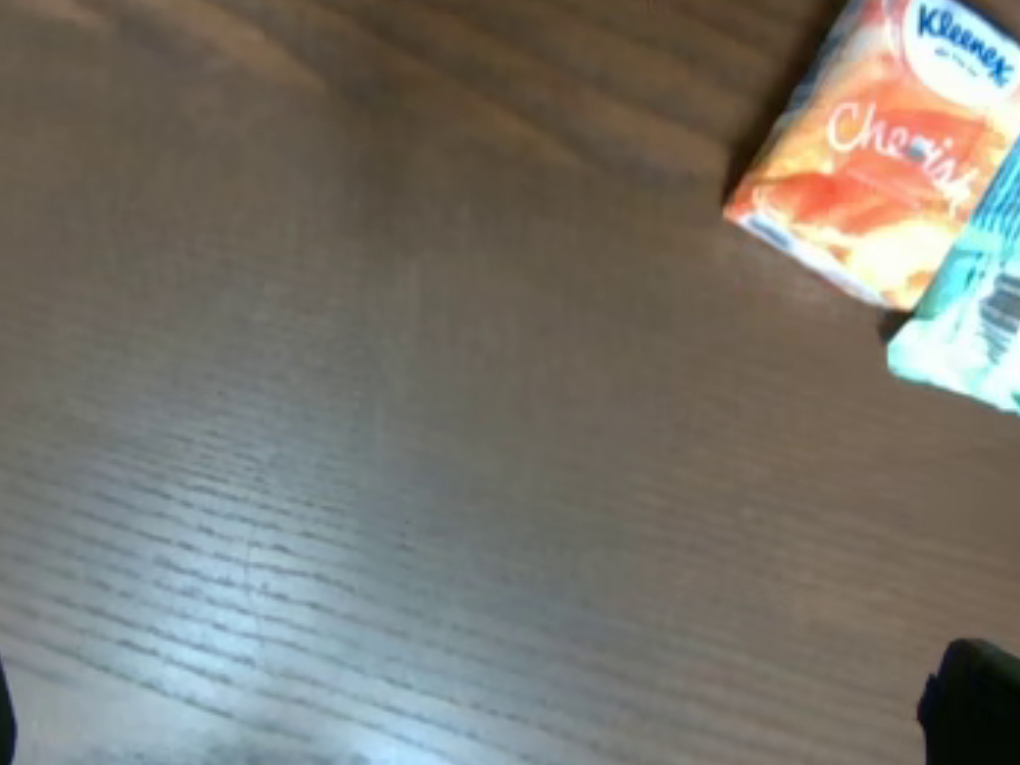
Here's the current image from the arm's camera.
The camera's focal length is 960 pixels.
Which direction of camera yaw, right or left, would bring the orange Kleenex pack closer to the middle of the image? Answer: right
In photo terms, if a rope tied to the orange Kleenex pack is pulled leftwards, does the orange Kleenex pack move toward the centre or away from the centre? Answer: toward the centre
